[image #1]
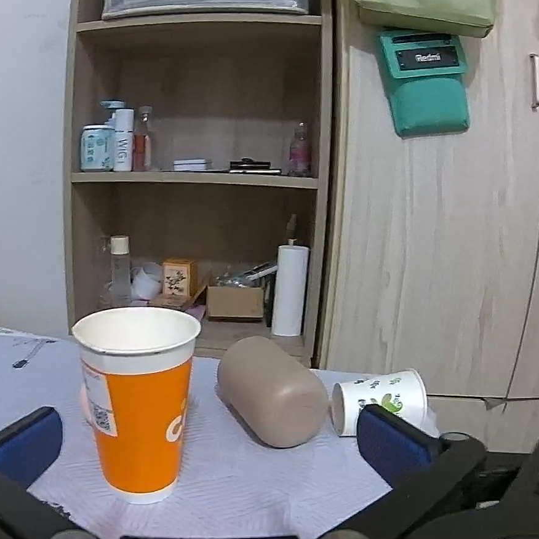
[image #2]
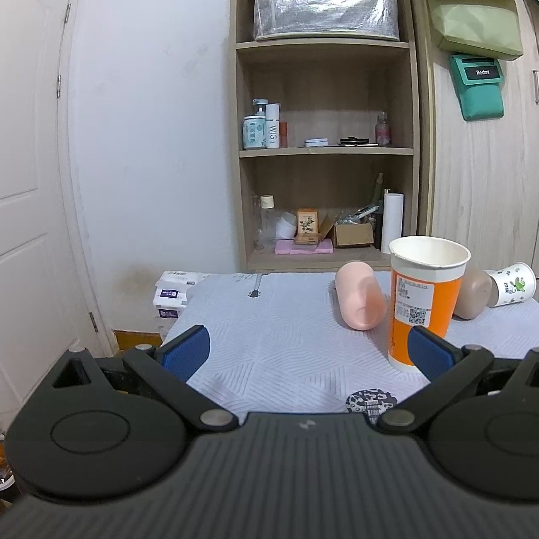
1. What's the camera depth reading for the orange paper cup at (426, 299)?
262 millimeters from the camera.
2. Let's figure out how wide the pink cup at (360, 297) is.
The pink cup at (360, 297): about 59 millimeters.
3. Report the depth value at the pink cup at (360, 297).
The pink cup at (360, 297) sits about 373 millimeters away.
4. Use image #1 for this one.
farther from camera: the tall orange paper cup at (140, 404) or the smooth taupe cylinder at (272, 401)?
The smooth taupe cylinder, by depth.
